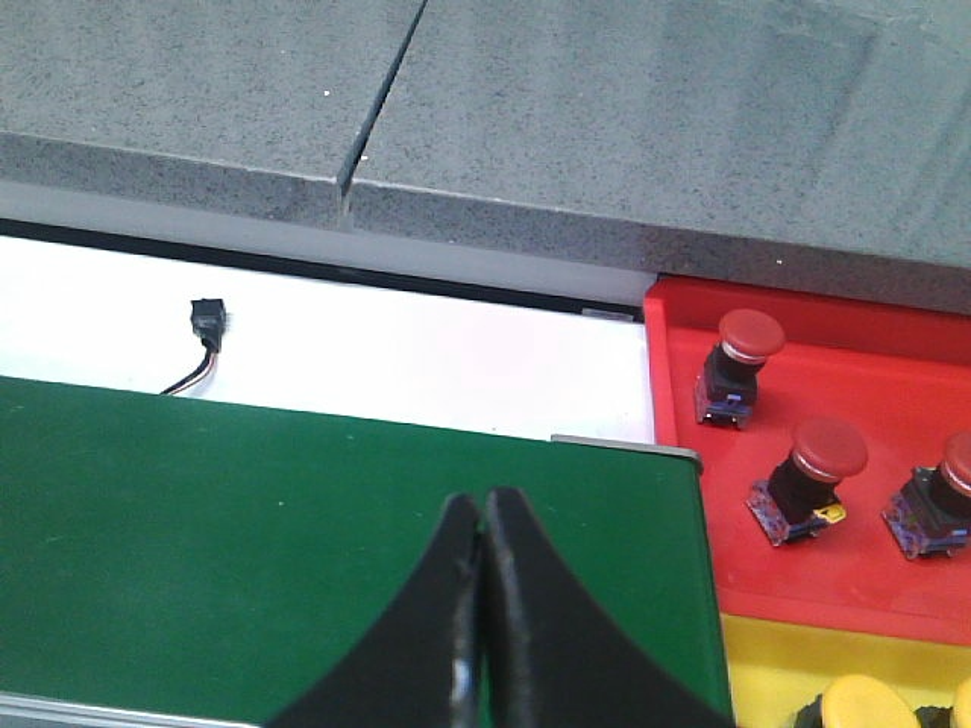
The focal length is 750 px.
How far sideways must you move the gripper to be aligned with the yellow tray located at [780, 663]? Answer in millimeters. Right: 146 millimeters
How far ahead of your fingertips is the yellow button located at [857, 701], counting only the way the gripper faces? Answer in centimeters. 13.2 centimeters
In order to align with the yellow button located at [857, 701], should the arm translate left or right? Right
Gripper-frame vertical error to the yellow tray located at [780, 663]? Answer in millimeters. Down: 210 millimeters
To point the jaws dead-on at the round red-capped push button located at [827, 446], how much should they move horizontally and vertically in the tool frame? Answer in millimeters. Right: 172 millimeters / down: 111 millimeters
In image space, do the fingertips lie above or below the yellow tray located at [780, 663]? Above
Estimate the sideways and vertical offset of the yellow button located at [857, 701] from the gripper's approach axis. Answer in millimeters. Right: 144 millimeters / down: 163 millimeters
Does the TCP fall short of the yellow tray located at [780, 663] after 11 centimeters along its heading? Yes
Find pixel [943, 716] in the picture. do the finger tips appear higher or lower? Higher
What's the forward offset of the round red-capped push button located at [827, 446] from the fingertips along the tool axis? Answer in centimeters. 24.5 centimeters
